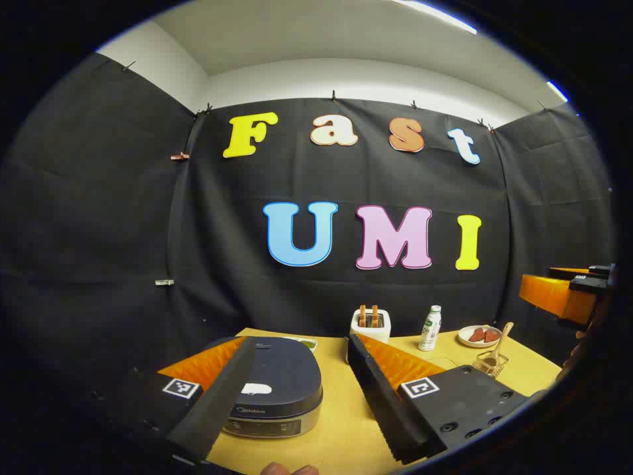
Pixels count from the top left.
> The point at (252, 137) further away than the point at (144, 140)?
Yes.
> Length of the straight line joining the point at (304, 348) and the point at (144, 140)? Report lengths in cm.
Measured point to point, the point at (304, 348) and the point at (144, 140) are 111.2 cm apart.
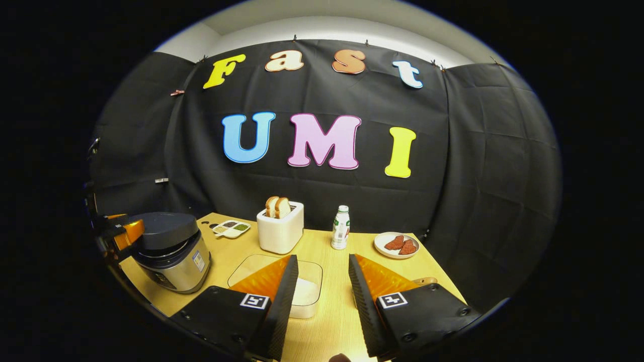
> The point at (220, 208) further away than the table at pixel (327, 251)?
Yes.
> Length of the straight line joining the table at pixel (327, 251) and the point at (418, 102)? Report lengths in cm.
Measured point to point, the table at pixel (327, 251) and the point at (418, 102) are 108.3 cm apart.
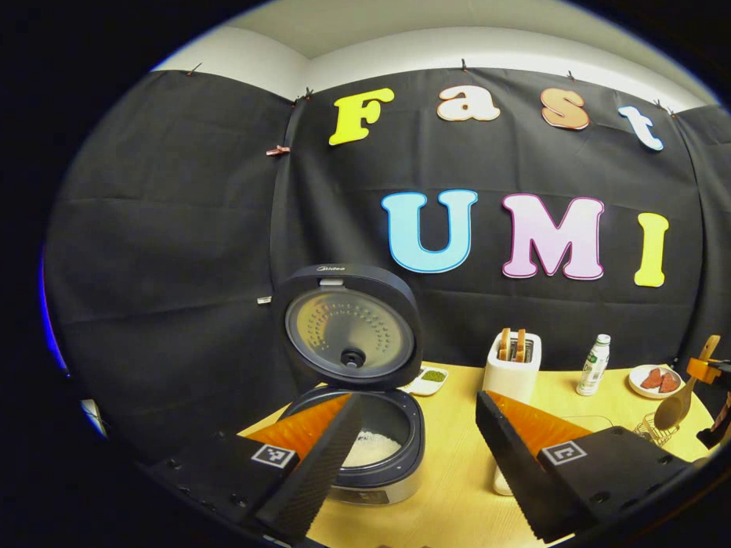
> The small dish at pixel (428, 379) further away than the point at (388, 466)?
Yes.
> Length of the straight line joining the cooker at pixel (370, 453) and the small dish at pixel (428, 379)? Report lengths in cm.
Measured point to point, the cooker at pixel (370, 453) and the small dish at pixel (428, 379) are 40.3 cm apart.
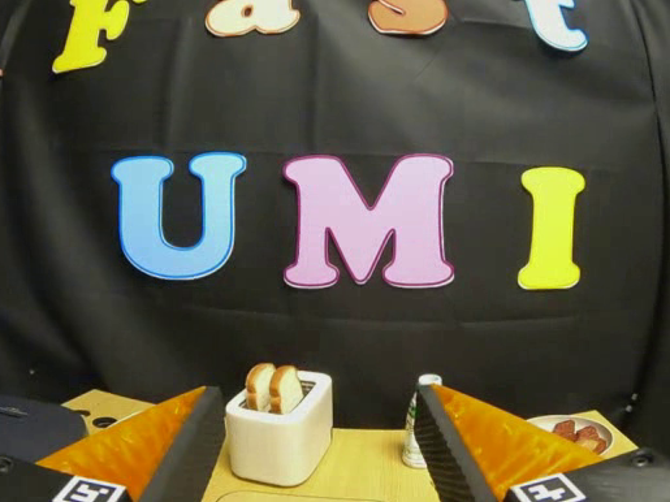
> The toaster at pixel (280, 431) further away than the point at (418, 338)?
No.
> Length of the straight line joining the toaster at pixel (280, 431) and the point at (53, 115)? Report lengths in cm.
Measured point to point, the toaster at pixel (280, 431) and the point at (53, 115) are 90.8 cm apart.
